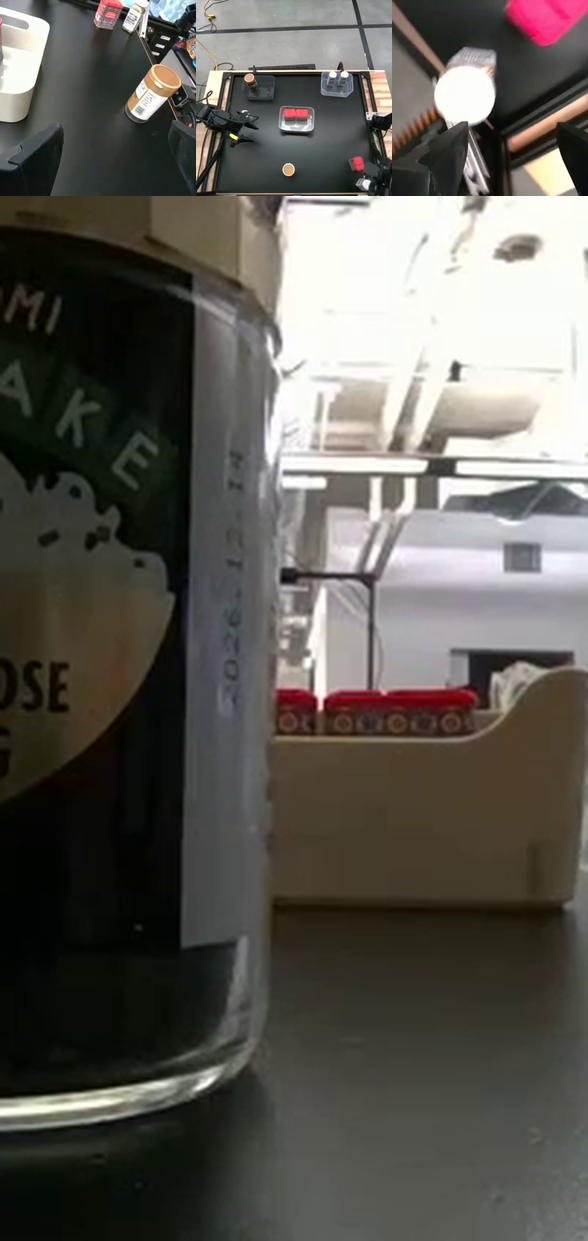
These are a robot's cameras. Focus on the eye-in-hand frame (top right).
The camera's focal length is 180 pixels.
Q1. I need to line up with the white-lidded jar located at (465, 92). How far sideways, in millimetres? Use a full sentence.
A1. The side-to-side move that centers the gripper on the white-lidded jar located at (465, 92) is 33 mm left.

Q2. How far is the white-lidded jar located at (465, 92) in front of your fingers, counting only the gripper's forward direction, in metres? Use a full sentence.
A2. Looking down the gripper's axis, the fingertips are behind the white-lidded jar located at (465, 92) by 0.030 m.

